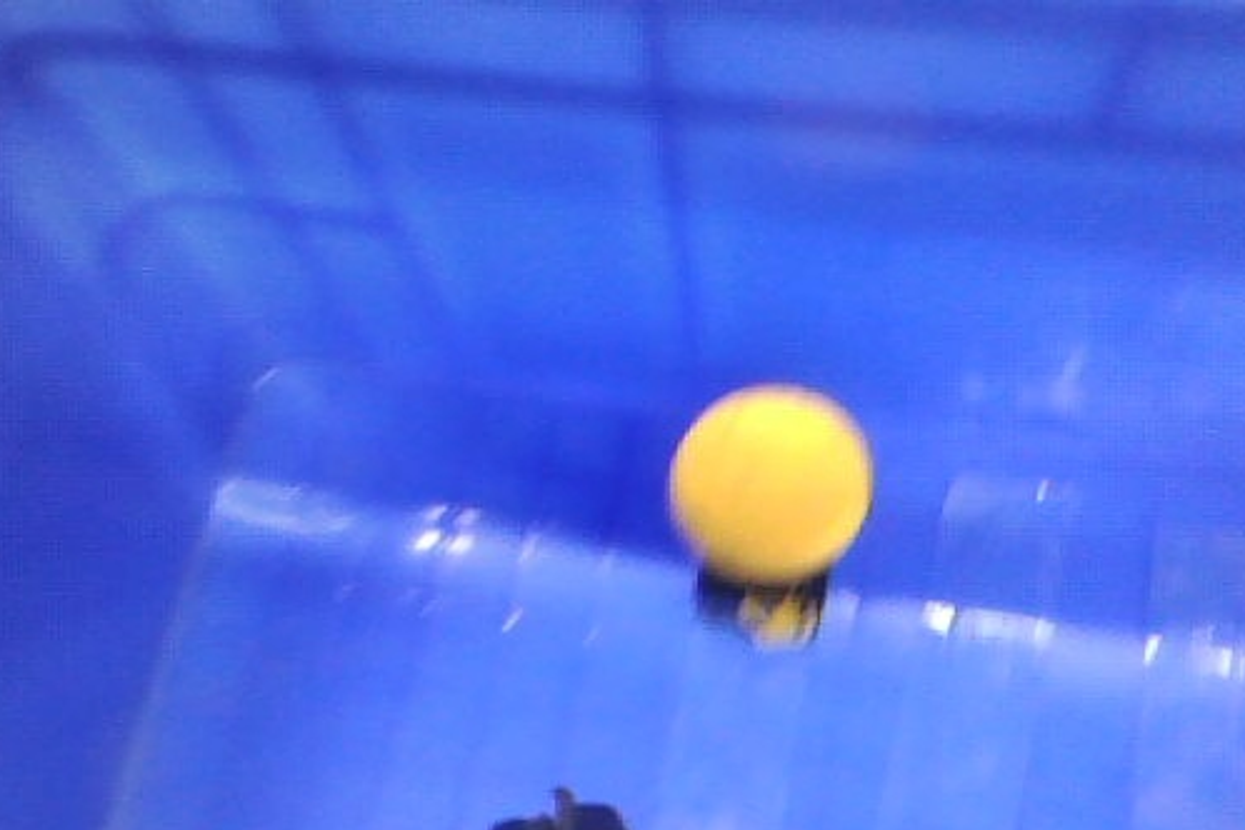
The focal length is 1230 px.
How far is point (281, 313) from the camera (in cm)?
32.2
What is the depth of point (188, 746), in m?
0.32
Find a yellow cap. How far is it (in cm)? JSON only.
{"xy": [773, 473], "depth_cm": 24.0}
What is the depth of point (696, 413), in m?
0.32
